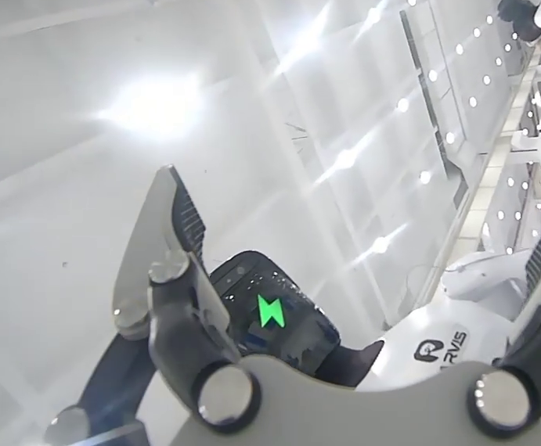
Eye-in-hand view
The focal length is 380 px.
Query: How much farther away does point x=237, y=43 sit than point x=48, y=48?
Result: 0.72 m
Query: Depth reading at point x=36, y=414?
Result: 3.82 m
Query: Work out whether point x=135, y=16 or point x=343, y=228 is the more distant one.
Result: point x=343, y=228
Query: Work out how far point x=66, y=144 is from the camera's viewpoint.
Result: 3.72 m
